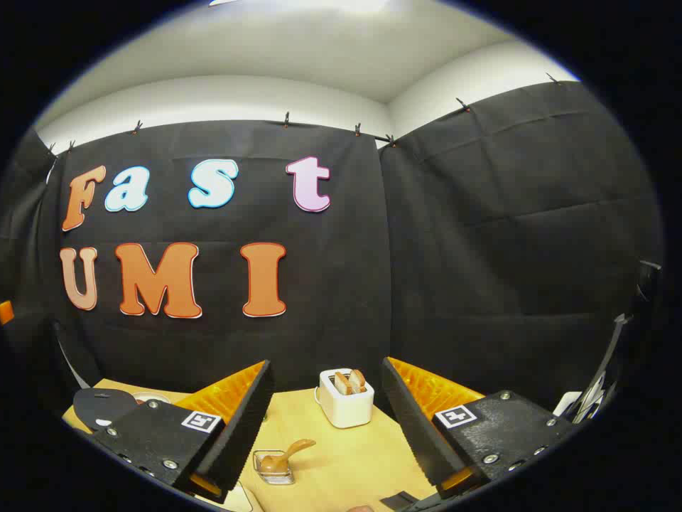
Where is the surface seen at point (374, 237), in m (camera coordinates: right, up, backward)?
(0.147, 0.091, -1.000)

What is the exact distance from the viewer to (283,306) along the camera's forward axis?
819 mm

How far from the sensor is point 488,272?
649 millimetres

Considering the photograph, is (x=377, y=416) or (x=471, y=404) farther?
(x=377, y=416)

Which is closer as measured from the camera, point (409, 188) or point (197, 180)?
point (197, 180)

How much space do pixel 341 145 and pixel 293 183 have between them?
364 millimetres

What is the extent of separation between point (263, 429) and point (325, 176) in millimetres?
1109

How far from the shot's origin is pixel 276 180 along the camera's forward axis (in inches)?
33.04

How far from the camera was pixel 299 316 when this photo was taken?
83.9 cm

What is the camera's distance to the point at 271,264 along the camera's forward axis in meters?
0.810

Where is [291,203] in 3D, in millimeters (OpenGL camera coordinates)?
(-193, 236, -865)

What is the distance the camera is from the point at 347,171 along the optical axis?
994 millimetres

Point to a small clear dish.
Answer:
[273, 469]

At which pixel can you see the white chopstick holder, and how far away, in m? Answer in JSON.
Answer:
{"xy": [347, 405], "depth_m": 0.480}

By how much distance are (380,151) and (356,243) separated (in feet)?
2.172

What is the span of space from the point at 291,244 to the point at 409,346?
0.684 metres

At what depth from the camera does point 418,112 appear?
1.564 meters

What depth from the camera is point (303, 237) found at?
0.874 metres

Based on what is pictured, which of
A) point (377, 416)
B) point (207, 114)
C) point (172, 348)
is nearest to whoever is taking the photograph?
point (377, 416)
